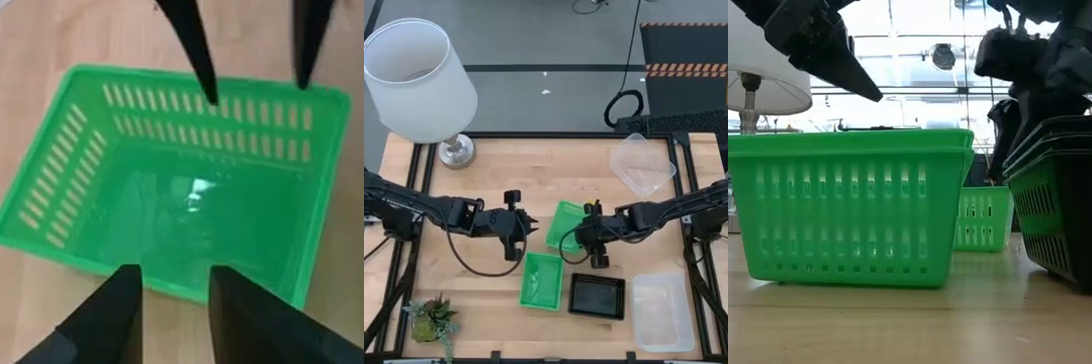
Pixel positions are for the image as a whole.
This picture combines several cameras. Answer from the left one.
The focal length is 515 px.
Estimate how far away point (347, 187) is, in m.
0.27
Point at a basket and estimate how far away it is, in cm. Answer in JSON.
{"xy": [173, 209], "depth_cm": 29.6}
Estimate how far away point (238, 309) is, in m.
0.08
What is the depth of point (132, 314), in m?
0.08
